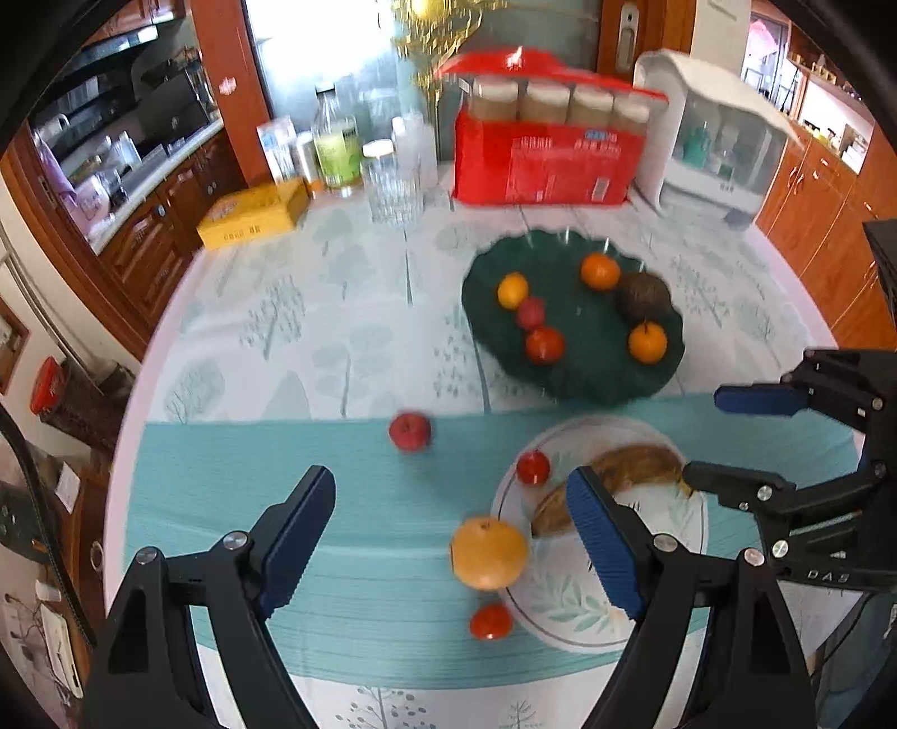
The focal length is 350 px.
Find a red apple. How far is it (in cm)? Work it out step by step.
Location: (411, 430)
Opposite edges: (388, 431), (431, 431)
Apparent size = 431 - 388 = 43 px
Real size ≈ 3.4 cm
Depth = focal length × real size / apparent size = 350 × 3.4 / 43 = 27.7 cm
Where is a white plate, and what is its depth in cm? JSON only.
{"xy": [581, 581], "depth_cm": 21.7}
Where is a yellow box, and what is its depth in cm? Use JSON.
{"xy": [255, 216], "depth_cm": 42.7}
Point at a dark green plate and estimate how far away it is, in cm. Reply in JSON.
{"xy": [589, 370], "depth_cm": 30.5}
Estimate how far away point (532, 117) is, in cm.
32.5
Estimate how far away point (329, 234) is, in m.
0.443
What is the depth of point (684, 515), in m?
0.233
